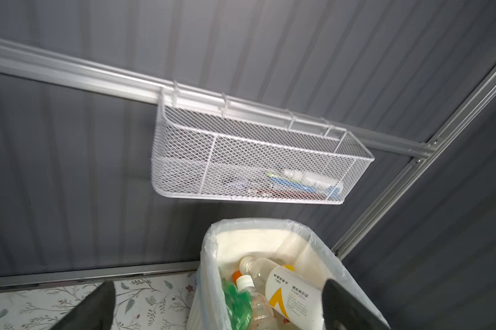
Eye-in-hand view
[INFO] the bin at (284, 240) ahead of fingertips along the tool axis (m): 0.27
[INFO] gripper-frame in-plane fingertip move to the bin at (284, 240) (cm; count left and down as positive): -14, 23
